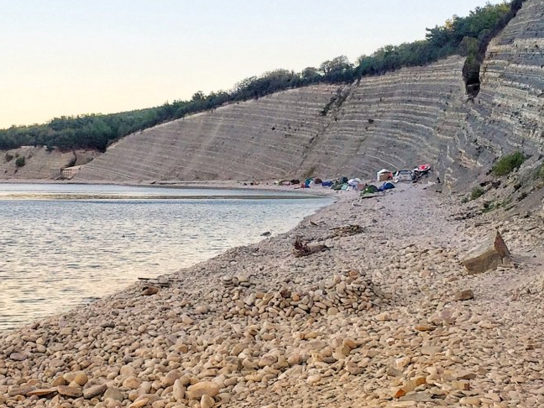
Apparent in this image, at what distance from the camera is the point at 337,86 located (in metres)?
73.1

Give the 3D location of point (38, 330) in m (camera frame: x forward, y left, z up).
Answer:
(11.43, 3.21, -1.72)

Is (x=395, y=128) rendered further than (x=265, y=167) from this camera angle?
No

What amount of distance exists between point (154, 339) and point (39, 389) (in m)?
2.13

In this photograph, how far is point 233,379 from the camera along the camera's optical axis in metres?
8.31

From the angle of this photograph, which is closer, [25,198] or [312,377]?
[312,377]

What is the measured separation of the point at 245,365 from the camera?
878cm

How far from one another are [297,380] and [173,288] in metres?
7.13

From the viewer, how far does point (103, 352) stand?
10.0m

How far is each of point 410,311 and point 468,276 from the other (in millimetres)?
2402

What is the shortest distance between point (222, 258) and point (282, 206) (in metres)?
29.9

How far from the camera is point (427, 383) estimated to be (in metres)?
7.06

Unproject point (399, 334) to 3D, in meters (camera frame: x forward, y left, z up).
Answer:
(9.01, -1.32, -1.37)

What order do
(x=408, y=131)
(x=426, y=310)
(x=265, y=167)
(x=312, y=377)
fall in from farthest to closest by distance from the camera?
(x=265, y=167) → (x=408, y=131) → (x=426, y=310) → (x=312, y=377)

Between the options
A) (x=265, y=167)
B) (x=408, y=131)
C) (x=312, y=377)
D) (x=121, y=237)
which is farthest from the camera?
(x=265, y=167)

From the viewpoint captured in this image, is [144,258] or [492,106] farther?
[492,106]

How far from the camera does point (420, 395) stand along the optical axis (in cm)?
677

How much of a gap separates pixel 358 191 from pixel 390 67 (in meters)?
15.2

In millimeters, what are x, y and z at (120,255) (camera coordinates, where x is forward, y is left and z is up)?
(23725, 4312, -1456)

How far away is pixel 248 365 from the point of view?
28.8ft

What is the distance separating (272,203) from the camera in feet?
171

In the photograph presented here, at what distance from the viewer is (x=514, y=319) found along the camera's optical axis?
30.1 feet

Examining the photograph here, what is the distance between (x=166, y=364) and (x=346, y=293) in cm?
324
